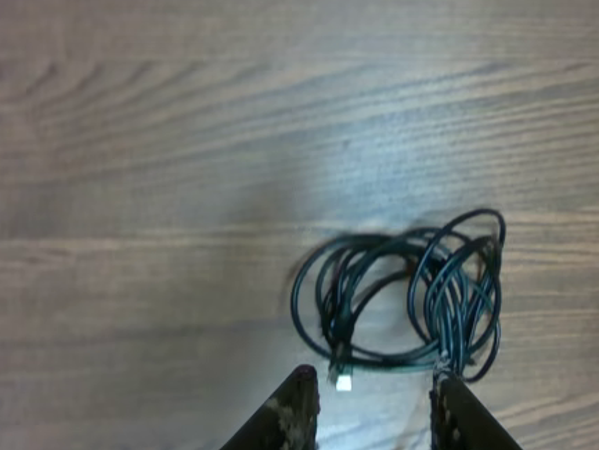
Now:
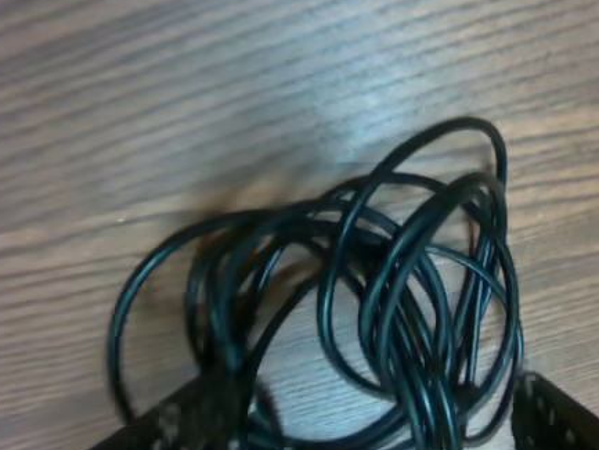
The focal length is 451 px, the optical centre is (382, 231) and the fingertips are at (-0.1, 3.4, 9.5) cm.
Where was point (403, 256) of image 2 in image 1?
[450, 268]
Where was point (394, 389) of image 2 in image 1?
[435, 334]
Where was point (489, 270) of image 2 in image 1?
[486, 293]
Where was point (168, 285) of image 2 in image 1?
[313, 268]
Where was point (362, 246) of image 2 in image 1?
[433, 260]
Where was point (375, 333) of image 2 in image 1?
[432, 302]
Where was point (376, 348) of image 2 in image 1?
[431, 311]
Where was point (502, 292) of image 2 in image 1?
[492, 306]
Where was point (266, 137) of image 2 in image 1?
[380, 198]
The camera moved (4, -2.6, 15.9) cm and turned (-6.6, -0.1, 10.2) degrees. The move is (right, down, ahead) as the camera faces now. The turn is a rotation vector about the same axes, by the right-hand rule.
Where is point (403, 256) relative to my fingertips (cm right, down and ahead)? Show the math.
In image 1: (450, 268)
Lens distortion: small
With the camera's turn undone = (450, 268) rotated by (6.6, 0.1, -10.2) degrees = (452, 204)
Shift in y = 204 - 256 = -52 px
Pixels from centre = 204 - 231 = -27 px
Depth = (focal length * move down - pixels from centre * move ahead) / shift = (451 * (-2.6) - (-27) * 15.9) / (-52) = (-1172.6 - (-429.3)) / (-52) = -743.3 / (-52) = 14.3 cm
Right of the camera = (x - centre x) * depth / focal length = (403 - 382) * 14.3 / 451 = 0.7 cm
Down from the camera = (y - centre y) * depth / focal length = (256 - 231) * 14.3 / 451 = 0.8 cm
Offset = (right, down, depth) - fingertips = (0.7, 0.8, 14.3) - (-0.1, 3.4, 9.5) = (0.8, -2.6, 4.8) cm
Between the fingers? no
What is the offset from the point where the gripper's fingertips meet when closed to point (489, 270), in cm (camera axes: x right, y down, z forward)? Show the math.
In image 1: (486, 293)
Lens distortion: small
With the camera's turn undone = (486, 293) rotated by (6.6, 0.1, -10.2) degrees = (491, 222)
Shift in y = 222 - 270 = -48 px
Pixels from centre = 222 - 231 = -9 px
Depth = (focal length * move down - pixels from centre * move ahead) / shift = (451 * (-2.6) - (-9) * 15.9) / (-48) = (-1172.6 - (-143.1)) / (-48) = -1029.5 / (-48) = 21.4 cm
Right of the camera = (x - centre x) * depth / focal length = (489 - 382) * 21.4 / 451 = 5.1 cm
Down from the camera = (y - centre y) * depth / focal length = (270 - 231) * 21.4 / 451 = 1.9 cm
Offset = (right, down, depth) - fingertips = (5.1, 1.9, 21.4) - (-0.1, 3.4, 9.5) = (5.2, -1.5, 11.9) cm
Between the fingers? no
